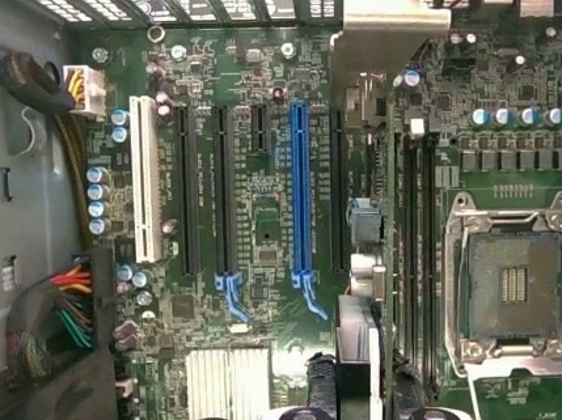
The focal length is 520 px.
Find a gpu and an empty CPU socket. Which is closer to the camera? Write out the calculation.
Gpu: at (360, 330), depth ≈ 14.1 cm
Empty CPU socket: at (511, 276), depth ≈ 28.4 cm
Compare the depths: 14.1 < 28.4
Answer: gpu
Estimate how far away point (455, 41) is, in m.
0.265
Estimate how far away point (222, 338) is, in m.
0.284
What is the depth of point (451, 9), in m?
0.262
